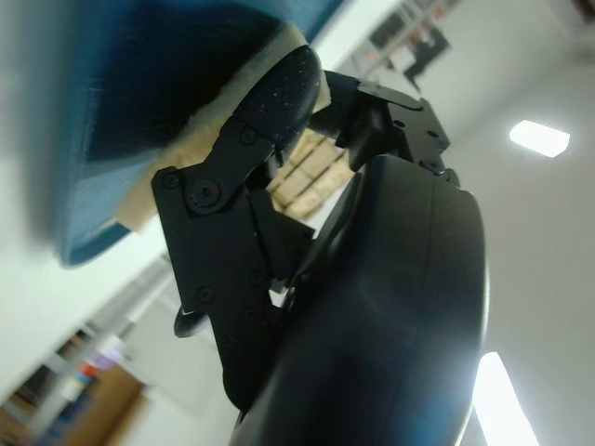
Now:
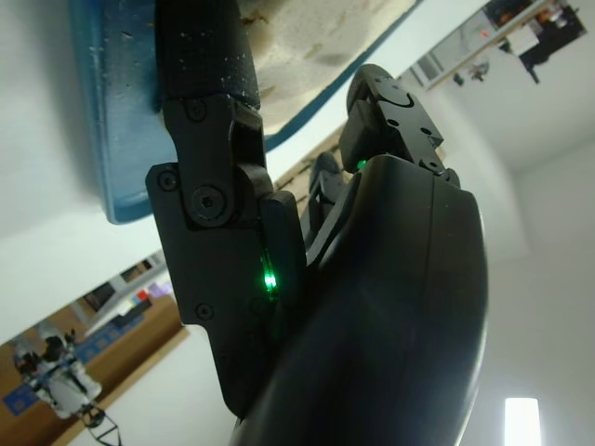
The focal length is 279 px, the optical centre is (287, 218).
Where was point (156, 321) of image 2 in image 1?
[108, 399]
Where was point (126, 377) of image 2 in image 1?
out of view
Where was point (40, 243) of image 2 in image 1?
out of view
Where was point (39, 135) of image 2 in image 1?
[2, 177]
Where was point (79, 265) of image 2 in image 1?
[23, 332]
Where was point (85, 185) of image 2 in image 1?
[37, 229]
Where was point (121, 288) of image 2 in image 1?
[60, 368]
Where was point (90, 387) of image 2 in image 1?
out of view
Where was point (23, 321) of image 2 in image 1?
out of view
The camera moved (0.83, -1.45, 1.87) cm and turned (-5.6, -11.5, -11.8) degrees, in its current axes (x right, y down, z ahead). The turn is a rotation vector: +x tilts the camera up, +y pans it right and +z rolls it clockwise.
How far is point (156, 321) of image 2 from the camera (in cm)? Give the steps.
In image 1: (108, 399)
Lens distortion: small
Without the rotation = (108, 399) rotated by (5.6, 11.5, 11.8) degrees = (160, 318)
Shift in x = 160 - 156 = 4 px, too small to triangulate
Depth by eye ≈ 298.8 cm
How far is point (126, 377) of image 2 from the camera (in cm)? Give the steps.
In image 1: out of view, so can't triangulate
Depth by eye ≈ 266.6 cm
